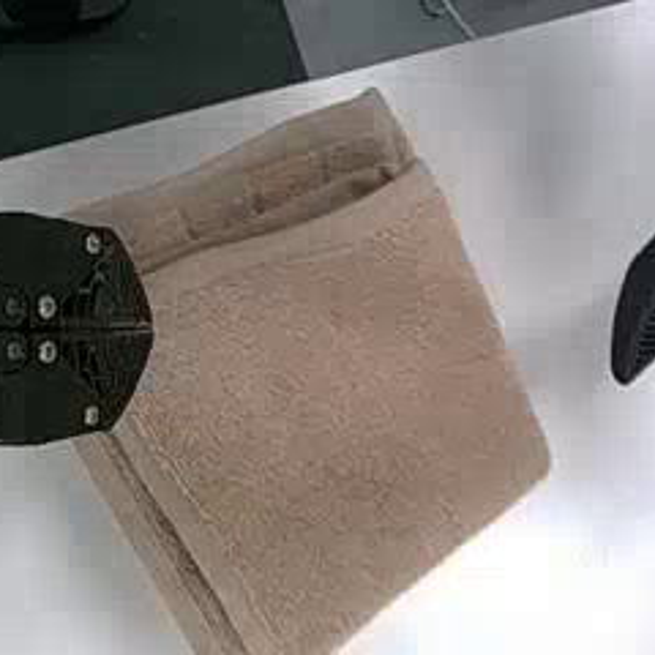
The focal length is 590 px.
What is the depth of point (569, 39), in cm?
35.6
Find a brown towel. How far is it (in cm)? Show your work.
Location: (326, 443)
Endpoints: (196, 170), (382, 607)
Size in the image = sqrt((382 - 196)^2 + (607 - 170)^2) = 475 px
Physical size: about 19.3 cm
Depth = focal length * physical size / size in the image = 590 * 19.3 / 475 = 24.0 cm
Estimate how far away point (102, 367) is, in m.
0.167
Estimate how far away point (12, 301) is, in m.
0.137
